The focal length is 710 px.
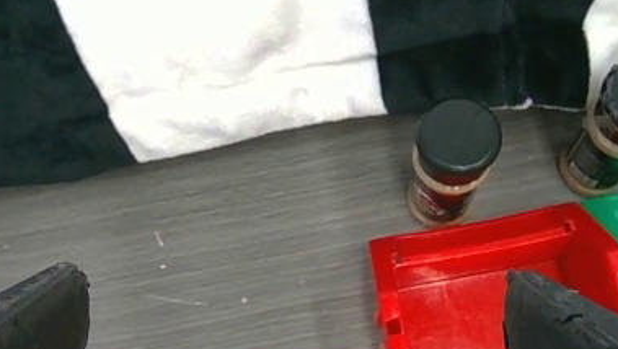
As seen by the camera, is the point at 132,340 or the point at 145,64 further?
the point at 132,340

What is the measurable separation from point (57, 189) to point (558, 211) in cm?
30.9

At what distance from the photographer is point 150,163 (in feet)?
1.503

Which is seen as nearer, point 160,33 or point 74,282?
point 74,282

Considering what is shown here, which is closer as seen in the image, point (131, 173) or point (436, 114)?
point (436, 114)

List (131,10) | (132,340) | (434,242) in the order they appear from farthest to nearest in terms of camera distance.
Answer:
(132,340) → (434,242) → (131,10)

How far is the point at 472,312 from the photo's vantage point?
1.339ft

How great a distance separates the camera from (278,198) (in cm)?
44.3

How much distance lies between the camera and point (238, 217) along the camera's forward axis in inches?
17.39

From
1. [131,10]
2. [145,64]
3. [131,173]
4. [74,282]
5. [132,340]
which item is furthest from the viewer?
[131,173]

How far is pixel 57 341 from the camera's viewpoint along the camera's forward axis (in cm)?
13.0

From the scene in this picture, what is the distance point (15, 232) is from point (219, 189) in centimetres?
13.5

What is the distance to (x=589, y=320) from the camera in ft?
0.353

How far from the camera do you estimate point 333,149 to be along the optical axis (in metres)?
0.451

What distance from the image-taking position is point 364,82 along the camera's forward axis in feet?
1.236

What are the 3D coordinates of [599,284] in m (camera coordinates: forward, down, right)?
(0.355, 0.056, 0.147)

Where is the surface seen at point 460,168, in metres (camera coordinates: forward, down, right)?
(0.332, -0.002, 0.071)

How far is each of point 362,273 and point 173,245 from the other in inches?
4.68

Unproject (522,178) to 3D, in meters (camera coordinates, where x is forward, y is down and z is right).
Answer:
(0.434, 0.003, 0.132)

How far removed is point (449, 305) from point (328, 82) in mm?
148

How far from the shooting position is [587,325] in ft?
0.349

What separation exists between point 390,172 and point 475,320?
0.104 meters

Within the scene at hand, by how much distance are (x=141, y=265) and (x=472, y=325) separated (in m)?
0.204
